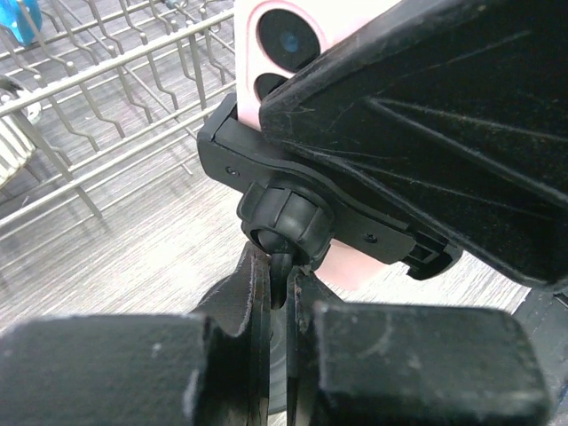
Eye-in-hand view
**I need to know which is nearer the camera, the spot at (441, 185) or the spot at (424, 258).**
spot at (441, 185)

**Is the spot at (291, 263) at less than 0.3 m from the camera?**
Yes.

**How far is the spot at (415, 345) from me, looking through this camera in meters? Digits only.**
0.032

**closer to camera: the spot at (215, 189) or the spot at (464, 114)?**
spot at (464, 114)

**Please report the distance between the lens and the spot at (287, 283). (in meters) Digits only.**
0.104

